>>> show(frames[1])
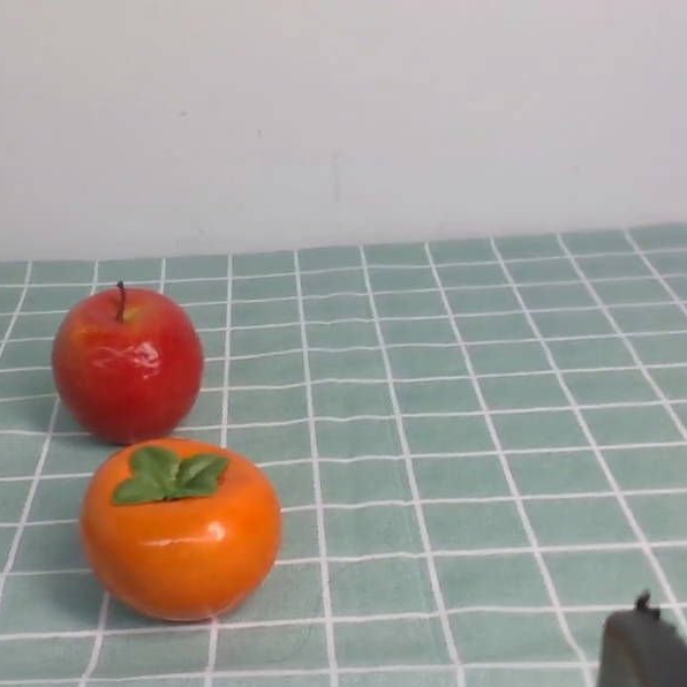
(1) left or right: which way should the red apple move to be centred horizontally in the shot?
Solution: right
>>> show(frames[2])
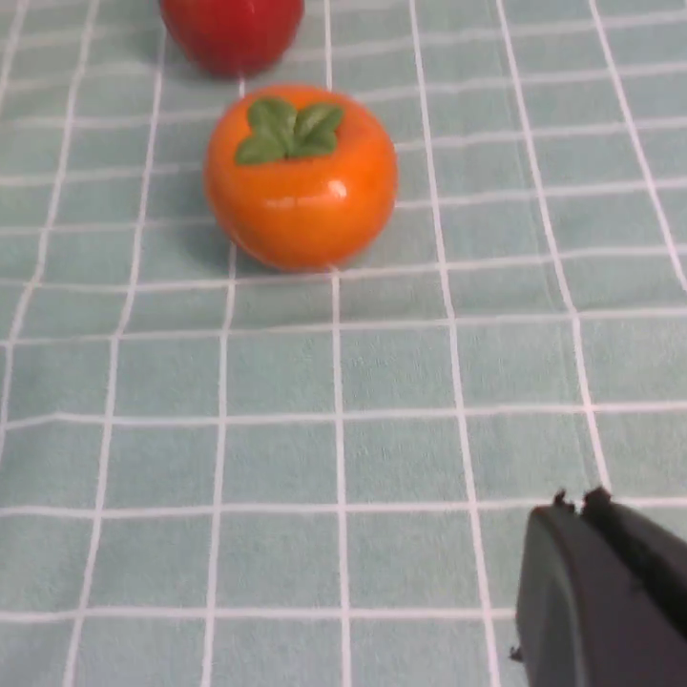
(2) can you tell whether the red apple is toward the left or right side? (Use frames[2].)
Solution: left
